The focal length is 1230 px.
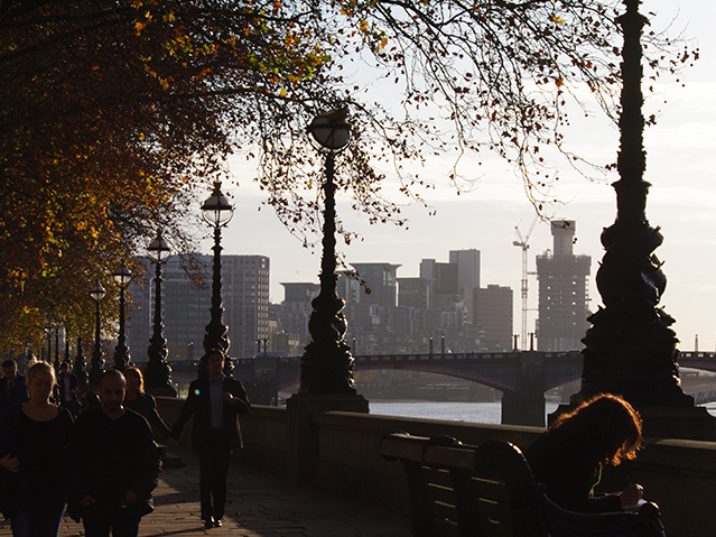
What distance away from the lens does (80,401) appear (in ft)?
105

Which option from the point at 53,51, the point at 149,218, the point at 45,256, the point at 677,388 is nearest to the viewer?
the point at 677,388

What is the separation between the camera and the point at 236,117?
56.6ft

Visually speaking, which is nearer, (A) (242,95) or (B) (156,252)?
(A) (242,95)

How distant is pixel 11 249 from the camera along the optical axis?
33887mm

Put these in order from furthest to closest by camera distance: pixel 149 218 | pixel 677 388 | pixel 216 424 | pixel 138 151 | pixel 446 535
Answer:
pixel 149 218, pixel 138 151, pixel 216 424, pixel 677 388, pixel 446 535

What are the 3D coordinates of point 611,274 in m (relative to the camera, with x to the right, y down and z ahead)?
(2.01, 0.05, 9.79)

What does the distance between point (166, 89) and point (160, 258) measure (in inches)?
640

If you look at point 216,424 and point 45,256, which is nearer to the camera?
point 216,424

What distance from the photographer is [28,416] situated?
7.69 m

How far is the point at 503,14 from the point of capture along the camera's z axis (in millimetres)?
12371

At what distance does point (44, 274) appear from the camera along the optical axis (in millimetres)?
33716

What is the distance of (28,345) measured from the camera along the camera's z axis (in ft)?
227

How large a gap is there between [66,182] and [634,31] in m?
14.8

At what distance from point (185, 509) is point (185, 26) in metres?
5.51

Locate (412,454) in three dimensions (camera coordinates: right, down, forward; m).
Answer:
(0.23, 0.80, 5.26)

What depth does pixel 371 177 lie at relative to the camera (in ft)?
53.1

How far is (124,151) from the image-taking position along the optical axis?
2112 cm

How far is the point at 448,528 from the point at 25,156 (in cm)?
1861

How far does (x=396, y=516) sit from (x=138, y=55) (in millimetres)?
5811

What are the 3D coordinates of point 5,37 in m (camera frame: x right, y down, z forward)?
(-5.28, -3.45, 18.53)

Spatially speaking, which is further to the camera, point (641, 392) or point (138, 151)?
point (138, 151)

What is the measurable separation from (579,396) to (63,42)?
857 centimetres
